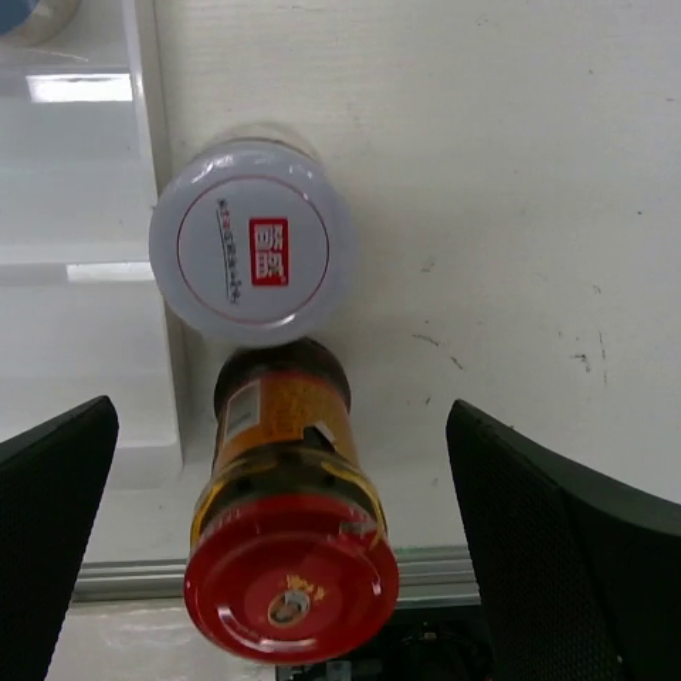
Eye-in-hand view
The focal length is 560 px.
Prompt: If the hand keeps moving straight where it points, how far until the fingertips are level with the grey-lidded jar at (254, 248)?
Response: approx. 43 mm

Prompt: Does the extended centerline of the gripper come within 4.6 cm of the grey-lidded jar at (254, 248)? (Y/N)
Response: Y

